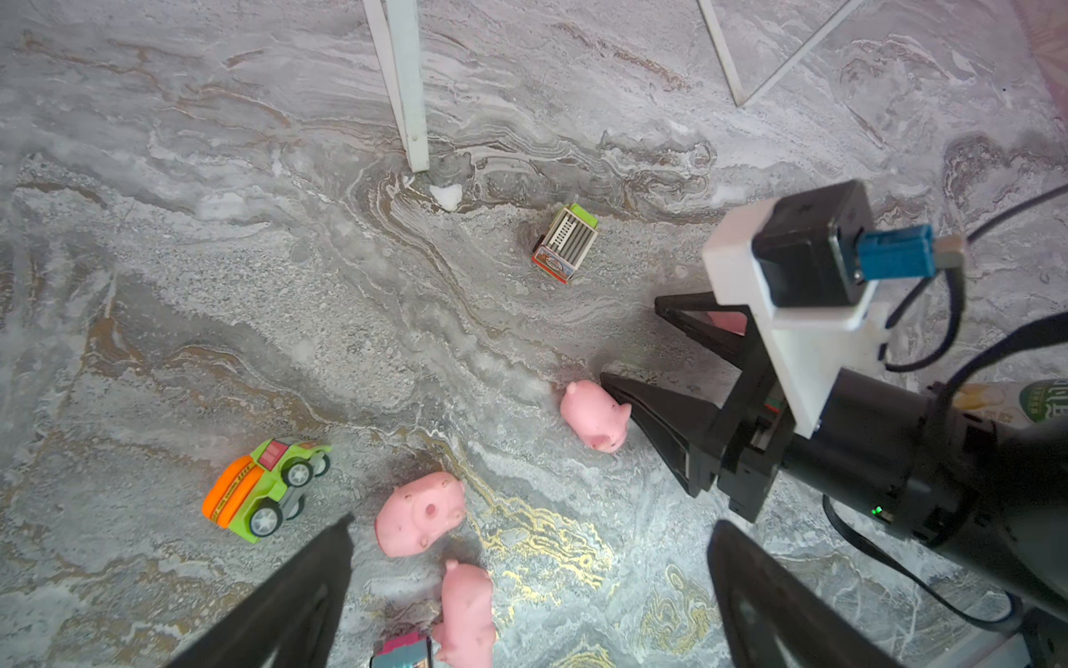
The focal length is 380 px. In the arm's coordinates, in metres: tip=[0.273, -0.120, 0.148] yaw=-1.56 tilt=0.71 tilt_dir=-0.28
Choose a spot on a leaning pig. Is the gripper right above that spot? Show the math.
Leaning pig: at (596, 414)
Going straight down, the gripper lands at: (475, 465)
Error right in the picture ≈ 0.067 m
Error up in the picture ≈ 0.028 m
Picture right, in the arm's axes = (cos(yaw), sin(yaw)) = (cos(-1.56), sin(-1.56)) = (0.011, -1.000)
Picture up, in the arm's axes = (-sin(yaw), cos(yaw)) = (1.000, 0.011)
Move = error right × picture right + error up × picture up = 0.067 × (0.011, -1.000) + 0.028 × (1.000, 0.011) = (0.029, -0.067) m
New position = tip + move = (0.273, -0.120) + (0.029, -0.067) = (0.302, -0.187) m
Distance to move = √(0.029² + (-0.067)²) = 0.073 m
Lined up (within 0.02 m)? 0.073 ≥ 0.02, so no
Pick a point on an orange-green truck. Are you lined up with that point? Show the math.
Orange-green truck: at (266, 492)
Going straight down, the gripper lands at: (475, 465)
Error right in the picture ≈ -0.101 m
Error up in the picture ≈ -0.006 m
Picture right, in the arm's axes = (cos(yaw), sin(yaw)) = (cos(-1.56), sin(-1.56)) = (0.011, -1.000)
Picture up, in the arm's axes = (-sin(yaw), cos(yaw)) = (1.000, 0.011)
Move = error right × picture right + error up × picture up = -0.101 × (0.011, -1.000) + (-0.006) × (1.000, 0.011) = (-0.007, 0.101) m
New position = tip + move = (0.273, -0.120) + (-0.007, 0.101) = (0.266, -0.019) m
Distance to move = √((-0.007)² + 0.101²) = 0.101 m
Lined up (within 0.02 m)? 0.101 ≥ 0.02, so no
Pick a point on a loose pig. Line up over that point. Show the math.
Loose pig: at (419, 514)
Going straight down, the gripper lands at: (475, 465)
Error right in the picture ≈ -0.030 m
Error up in the picture ≈ -0.018 m
Picture right, in the arm's axes = (cos(yaw), sin(yaw)) = (cos(-1.56), sin(-1.56)) = (0.011, -1.000)
Picture up, in the arm's axes = (-sin(yaw), cos(yaw)) = (1.000, 0.011)
Move = error right × picture right + error up × picture up = -0.030 × (0.011, -1.000) + (-0.018) × (1.000, 0.011) = (-0.018, 0.030) m
New position = tip + move = (0.273, -0.120) + (-0.018, 0.030) = (0.255, -0.090) m
Distance to move = √((-0.018)² + 0.030²) = 0.035 m
Lined up to begin with (within 0.02 m)? 0.035 ≥ 0.02, so no
